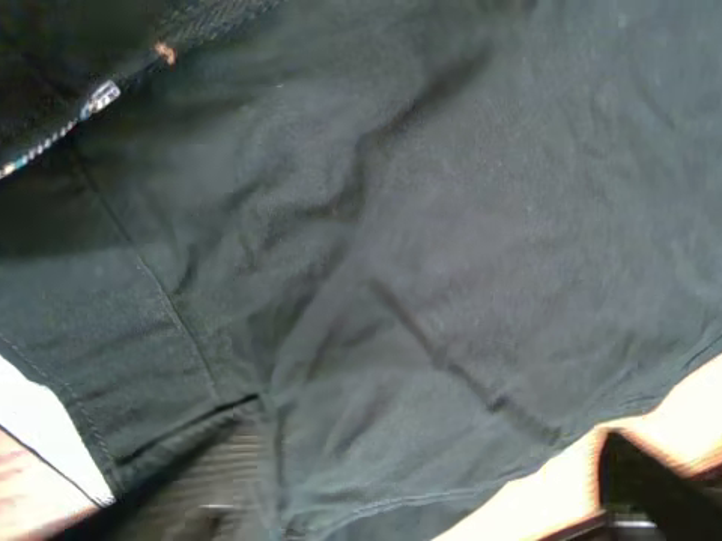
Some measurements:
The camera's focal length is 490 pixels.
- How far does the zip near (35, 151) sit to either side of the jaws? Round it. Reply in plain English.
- The side-to-side move that centers the gripper on the zip near (35, 151) is 4 in left.
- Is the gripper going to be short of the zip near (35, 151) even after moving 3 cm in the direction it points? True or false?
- True
